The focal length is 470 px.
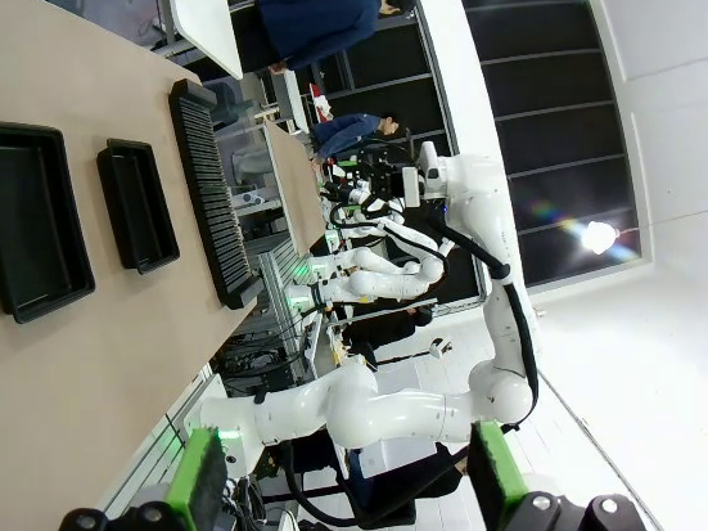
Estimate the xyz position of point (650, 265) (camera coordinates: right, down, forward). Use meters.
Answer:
(3.576, -0.040, 4.811)

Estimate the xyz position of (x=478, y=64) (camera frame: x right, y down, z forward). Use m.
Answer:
(1.374, -2.222, 4.691)

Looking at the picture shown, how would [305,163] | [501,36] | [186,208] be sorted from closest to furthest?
[186,208] < [305,163] < [501,36]

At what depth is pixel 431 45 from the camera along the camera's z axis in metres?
4.706

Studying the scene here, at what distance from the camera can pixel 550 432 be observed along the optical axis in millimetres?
3068

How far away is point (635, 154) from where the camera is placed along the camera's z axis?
4621mm

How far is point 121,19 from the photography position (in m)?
2.310

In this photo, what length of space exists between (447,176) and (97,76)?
670 mm

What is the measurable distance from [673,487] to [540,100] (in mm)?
4162

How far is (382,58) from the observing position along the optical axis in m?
4.855

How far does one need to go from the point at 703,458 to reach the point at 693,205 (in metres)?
2.719

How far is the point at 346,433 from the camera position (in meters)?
0.915

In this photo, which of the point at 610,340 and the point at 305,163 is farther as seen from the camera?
the point at 610,340

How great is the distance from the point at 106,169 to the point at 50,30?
213 mm

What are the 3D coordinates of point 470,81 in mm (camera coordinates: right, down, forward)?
(1285, -2029, 4741)

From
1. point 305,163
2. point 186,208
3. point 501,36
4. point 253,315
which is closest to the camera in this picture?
point 186,208

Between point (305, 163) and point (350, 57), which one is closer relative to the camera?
point (305, 163)

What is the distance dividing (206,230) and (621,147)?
5.396m

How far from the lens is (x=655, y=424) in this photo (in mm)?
2668

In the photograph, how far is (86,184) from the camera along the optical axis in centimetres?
52.2

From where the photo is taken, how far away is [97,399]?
452 millimetres

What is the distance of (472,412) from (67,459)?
0.767 m
